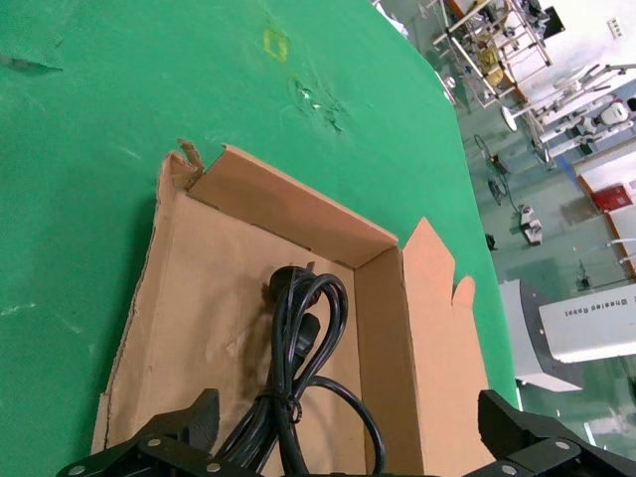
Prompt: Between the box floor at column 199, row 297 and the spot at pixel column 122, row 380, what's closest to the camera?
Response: spot at pixel column 122, row 380

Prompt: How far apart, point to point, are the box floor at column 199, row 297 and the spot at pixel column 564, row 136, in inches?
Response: 239.9

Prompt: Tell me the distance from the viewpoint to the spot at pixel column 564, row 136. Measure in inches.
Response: 202.4

